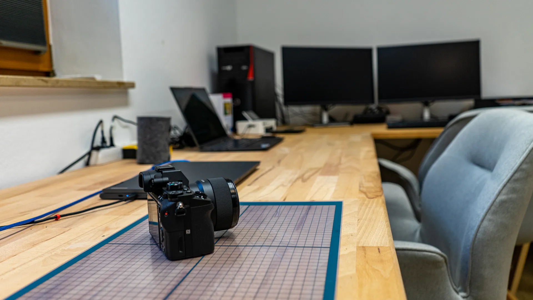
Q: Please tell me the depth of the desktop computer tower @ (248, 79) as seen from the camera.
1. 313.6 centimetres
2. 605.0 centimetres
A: 1. 313.6 centimetres
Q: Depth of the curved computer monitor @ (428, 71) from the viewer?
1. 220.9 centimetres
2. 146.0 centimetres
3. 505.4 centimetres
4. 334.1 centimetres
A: 4. 334.1 centimetres
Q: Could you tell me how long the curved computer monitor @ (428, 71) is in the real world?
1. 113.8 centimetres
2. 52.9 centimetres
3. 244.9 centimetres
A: 2. 52.9 centimetres
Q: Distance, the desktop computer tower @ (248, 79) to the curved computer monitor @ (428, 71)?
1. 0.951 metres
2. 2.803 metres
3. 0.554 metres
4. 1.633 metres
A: 1. 0.951 metres
